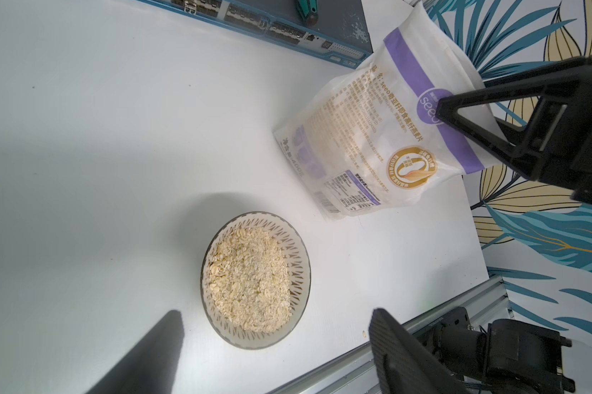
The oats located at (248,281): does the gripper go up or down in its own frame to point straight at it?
down
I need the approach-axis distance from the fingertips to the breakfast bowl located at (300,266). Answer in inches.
5.2 in
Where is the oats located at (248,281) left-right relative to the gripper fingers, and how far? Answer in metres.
0.026 m to the left
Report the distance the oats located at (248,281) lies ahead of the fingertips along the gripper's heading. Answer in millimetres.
103 mm
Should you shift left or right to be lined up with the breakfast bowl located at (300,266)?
right
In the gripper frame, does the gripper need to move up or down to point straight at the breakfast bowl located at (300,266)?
down
